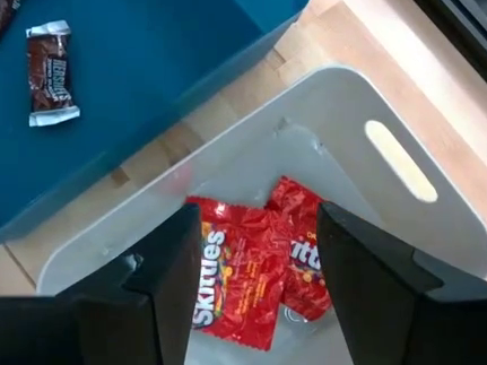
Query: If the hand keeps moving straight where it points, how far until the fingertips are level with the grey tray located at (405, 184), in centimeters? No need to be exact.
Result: Approximately 10 cm.
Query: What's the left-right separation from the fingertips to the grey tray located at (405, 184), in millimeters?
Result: Right: 91 mm.
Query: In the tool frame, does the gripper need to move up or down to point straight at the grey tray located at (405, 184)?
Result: Down.
